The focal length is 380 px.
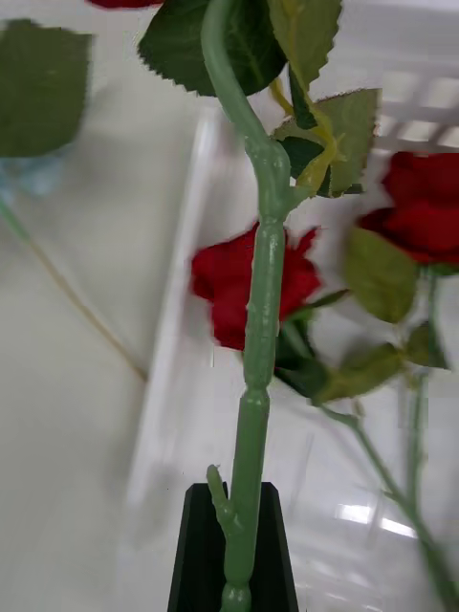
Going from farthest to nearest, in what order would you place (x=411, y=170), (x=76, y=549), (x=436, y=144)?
(x=76, y=549)
(x=436, y=144)
(x=411, y=170)

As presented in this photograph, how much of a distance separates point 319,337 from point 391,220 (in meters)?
0.093

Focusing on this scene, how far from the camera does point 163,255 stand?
0.963 feet

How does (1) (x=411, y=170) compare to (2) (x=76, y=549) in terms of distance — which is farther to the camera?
(2) (x=76, y=549)

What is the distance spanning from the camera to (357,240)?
224mm

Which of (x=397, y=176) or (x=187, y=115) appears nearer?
(x=397, y=176)

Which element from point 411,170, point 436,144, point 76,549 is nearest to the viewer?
point 411,170

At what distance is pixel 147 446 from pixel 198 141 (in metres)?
0.214

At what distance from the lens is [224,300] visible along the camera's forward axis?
217 mm

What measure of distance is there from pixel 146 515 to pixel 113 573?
0.242 feet

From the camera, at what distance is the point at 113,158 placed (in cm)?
29.6

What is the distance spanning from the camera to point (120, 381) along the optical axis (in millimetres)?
303

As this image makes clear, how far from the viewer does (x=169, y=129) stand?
0.288 m

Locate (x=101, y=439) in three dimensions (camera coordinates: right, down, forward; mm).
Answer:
(-101, 109, 308)

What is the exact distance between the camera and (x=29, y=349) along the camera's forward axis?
1.034 feet

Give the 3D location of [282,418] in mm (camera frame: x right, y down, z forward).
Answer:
(42, 81, 272)

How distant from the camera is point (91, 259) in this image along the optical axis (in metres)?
0.303

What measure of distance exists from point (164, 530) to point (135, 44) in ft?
1.267

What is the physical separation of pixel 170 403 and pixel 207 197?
151mm

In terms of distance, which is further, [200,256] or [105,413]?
[105,413]

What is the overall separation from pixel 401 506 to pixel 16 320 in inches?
12.99

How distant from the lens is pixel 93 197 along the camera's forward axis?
30.0 cm

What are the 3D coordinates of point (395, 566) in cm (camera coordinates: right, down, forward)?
(12.1, 18.4, 26.3)
